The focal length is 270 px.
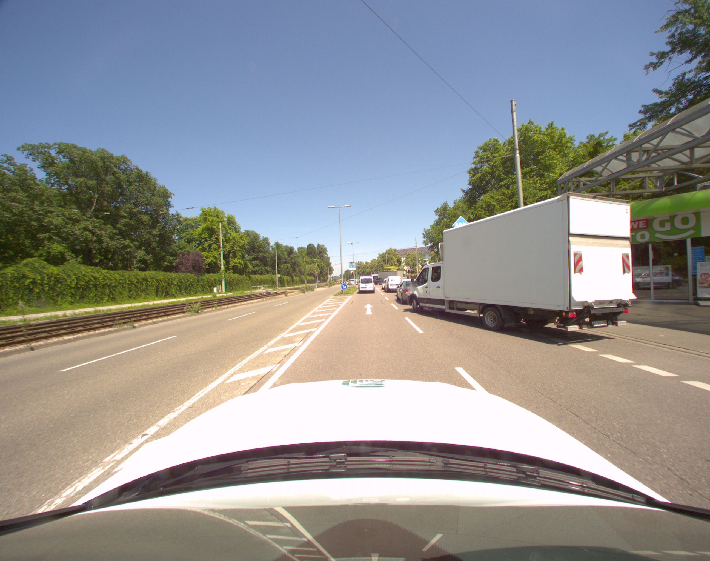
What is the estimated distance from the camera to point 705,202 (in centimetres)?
885

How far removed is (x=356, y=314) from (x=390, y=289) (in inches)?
683

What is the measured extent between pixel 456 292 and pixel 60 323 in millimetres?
16838

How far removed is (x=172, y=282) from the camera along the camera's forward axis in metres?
29.4

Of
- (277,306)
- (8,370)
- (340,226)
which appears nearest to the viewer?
(8,370)

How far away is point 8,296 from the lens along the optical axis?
15.7 meters

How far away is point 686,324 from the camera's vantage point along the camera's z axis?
279 inches

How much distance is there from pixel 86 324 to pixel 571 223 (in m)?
17.7

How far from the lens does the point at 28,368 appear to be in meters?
5.11

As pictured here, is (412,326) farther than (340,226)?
No

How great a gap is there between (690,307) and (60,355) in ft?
61.3

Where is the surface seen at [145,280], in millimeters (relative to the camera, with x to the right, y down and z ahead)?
(-20754, 127, 25676)

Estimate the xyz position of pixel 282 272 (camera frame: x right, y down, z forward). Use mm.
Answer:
(-22700, -1955, 77553)

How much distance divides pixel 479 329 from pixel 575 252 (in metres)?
3.14

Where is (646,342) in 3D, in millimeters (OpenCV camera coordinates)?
(6617, 1457, 6147)

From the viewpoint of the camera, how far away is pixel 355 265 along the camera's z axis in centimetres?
4943

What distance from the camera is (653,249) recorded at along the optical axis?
34.8 ft

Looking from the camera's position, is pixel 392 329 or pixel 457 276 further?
pixel 457 276

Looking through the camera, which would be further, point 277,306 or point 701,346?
point 277,306

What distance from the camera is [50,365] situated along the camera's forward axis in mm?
5349

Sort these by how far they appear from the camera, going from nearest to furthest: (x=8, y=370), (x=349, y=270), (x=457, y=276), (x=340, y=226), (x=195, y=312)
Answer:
(x=8, y=370), (x=457, y=276), (x=195, y=312), (x=340, y=226), (x=349, y=270)

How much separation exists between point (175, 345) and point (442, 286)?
28.2ft

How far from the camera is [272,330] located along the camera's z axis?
8098 millimetres
